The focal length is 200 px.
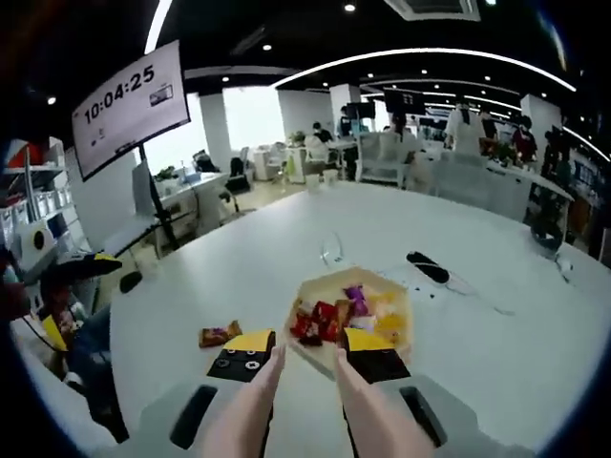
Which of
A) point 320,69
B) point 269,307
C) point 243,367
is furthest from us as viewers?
point 320,69

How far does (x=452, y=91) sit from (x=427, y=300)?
22.350 feet

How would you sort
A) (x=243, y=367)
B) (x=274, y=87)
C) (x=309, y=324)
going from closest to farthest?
(x=243, y=367)
(x=309, y=324)
(x=274, y=87)

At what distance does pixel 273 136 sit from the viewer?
5.121m

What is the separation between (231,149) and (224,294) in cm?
501.3

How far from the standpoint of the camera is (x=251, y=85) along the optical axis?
413.4 cm

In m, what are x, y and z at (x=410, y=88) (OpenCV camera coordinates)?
(3.127, -4.609, 4.433)

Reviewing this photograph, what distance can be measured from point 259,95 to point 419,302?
5947 mm

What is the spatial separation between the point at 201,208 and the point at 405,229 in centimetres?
243.1

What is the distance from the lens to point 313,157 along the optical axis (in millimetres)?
3448

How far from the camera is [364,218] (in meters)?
0.650

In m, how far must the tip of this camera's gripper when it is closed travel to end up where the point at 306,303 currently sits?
0.224

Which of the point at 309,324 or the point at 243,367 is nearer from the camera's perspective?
the point at 243,367

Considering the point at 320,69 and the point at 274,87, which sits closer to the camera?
the point at 320,69

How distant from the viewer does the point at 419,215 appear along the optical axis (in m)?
0.626

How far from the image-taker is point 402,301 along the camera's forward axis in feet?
1.021

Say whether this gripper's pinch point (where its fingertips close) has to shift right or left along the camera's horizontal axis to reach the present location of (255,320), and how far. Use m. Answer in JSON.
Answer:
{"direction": "left", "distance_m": 0.111}

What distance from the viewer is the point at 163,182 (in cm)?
178.5

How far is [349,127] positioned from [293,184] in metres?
1.893

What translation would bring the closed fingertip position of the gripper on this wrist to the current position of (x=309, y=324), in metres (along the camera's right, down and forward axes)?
(-0.011, 0.086, 0.174)

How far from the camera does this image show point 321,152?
327.1 cm

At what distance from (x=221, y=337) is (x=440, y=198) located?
3.030 ft

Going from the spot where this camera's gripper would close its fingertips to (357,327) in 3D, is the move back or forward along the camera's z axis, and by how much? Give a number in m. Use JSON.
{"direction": "forward", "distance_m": 0.157}

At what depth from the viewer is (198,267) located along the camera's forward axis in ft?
1.667

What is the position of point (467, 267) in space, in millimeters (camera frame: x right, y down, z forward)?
(375, 74, 368)

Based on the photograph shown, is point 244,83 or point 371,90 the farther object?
point 371,90

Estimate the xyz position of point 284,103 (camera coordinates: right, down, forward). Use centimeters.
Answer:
(-71.2, -388.6, 495.6)
